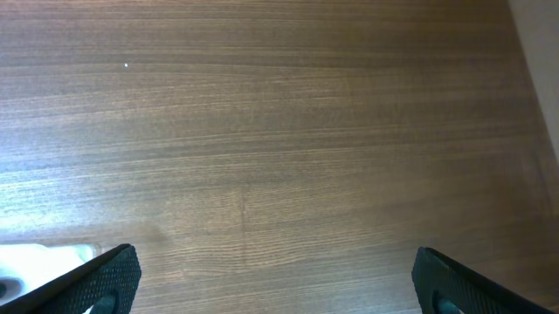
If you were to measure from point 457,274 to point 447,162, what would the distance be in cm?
39.4

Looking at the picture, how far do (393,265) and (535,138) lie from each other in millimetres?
314

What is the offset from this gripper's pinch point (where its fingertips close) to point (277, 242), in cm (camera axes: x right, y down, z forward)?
(0.1, 7.4, 26.1)

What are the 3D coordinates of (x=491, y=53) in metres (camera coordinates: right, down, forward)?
(0.352, -0.168, 0.460)

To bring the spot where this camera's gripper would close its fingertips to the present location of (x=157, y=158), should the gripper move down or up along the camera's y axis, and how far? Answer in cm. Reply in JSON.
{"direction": "up", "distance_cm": 3.2}

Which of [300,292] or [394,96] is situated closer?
[300,292]

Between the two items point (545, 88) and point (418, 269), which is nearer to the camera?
point (418, 269)

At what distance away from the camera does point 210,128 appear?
0.372m

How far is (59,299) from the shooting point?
6.1 centimetres

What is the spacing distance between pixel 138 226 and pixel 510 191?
1.706ft

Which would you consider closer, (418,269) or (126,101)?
(418,269)

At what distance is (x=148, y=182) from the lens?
0.348m

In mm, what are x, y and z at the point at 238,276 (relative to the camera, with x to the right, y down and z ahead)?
(-46, 146, 342)

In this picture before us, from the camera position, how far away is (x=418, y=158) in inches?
15.96

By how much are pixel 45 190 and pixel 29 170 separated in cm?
3.2

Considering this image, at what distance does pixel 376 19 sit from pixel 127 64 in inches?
14.57

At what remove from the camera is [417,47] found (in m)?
0.441

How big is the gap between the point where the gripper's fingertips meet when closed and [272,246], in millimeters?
271

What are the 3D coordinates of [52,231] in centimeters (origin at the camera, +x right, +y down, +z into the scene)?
(-25.8, 8.7, 32.3)

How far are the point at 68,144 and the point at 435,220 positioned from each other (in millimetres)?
489

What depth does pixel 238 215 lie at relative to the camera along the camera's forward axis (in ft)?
1.167

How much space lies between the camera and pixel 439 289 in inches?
3.15

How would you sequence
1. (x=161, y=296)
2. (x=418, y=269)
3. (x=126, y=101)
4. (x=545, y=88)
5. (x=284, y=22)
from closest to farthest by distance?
(x=418, y=269) → (x=161, y=296) → (x=126, y=101) → (x=284, y=22) → (x=545, y=88)

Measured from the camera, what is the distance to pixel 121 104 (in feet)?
1.185

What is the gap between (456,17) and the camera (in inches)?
18.25

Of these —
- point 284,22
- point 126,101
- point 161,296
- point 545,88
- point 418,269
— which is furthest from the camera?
point 545,88

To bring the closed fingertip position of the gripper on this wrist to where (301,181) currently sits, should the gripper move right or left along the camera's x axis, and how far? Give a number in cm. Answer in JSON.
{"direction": "right", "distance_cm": 3.3}
